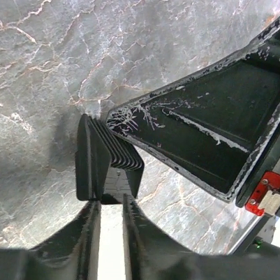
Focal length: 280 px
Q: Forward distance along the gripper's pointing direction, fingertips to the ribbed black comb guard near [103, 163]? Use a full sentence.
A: The fingertips would come level with the ribbed black comb guard near [103, 163] after a forward move of 0.3in.
